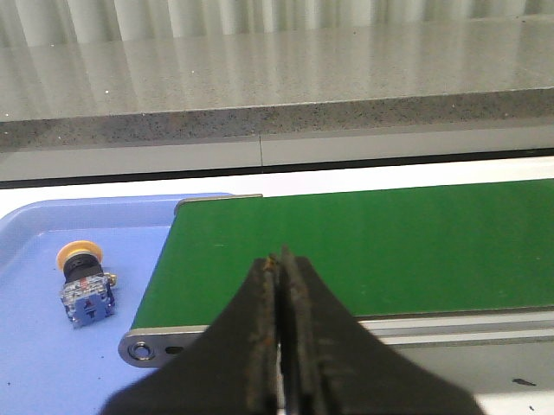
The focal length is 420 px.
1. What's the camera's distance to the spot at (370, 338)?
0.08 meters
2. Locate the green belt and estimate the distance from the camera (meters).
(363, 245), 0.31 meters
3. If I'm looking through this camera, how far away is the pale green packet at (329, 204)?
Not found
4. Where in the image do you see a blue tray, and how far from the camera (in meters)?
(53, 363), 0.31 meters
